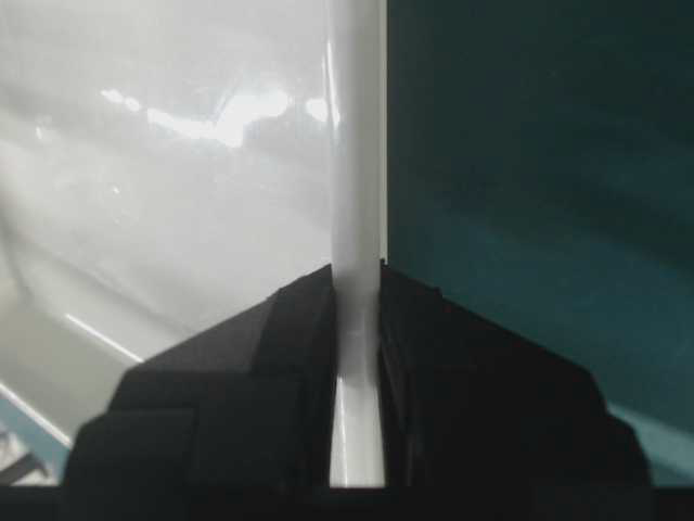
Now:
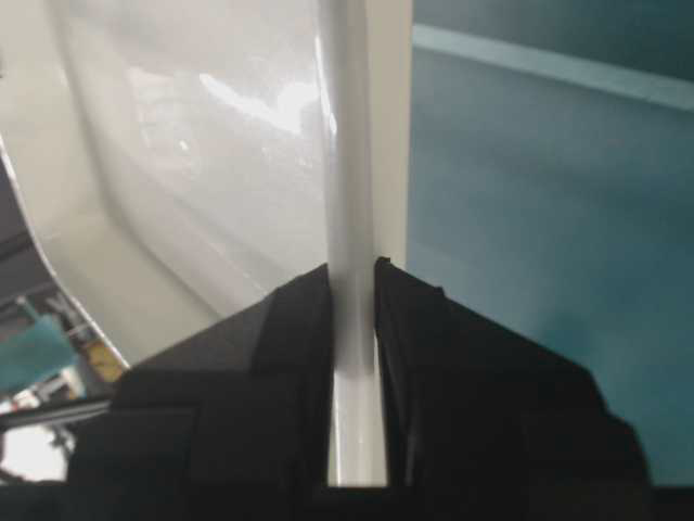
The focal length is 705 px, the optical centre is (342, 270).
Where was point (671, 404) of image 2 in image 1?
out of view
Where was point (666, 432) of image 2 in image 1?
out of view
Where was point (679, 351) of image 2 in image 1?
out of view
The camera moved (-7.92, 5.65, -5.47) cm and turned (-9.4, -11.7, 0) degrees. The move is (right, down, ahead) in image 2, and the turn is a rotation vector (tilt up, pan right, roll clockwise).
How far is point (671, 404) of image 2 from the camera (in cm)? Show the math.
Match in image 1: out of view, so can't triangulate
Depth by eye: about 38.3 cm
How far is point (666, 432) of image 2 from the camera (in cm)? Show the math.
Match in image 1: out of view, so can't triangulate
Depth by eye: about 39.7 cm
